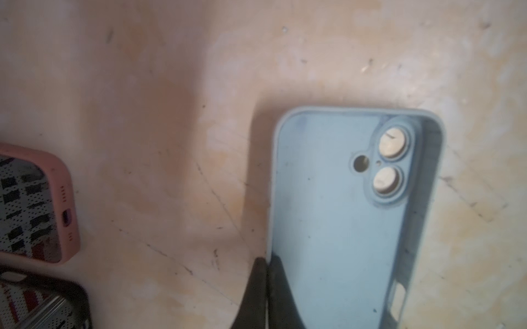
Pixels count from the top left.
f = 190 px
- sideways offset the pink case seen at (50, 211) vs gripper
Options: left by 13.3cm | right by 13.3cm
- left by 13.3cm
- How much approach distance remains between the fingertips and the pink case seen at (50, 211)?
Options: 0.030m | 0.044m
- 0.030m
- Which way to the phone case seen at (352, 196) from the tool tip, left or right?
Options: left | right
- right
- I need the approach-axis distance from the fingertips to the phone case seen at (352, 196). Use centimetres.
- 1.4cm.
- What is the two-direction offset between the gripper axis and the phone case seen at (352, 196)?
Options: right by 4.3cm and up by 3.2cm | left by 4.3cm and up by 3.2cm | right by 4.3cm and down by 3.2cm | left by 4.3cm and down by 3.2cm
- right by 4.3cm and up by 3.2cm
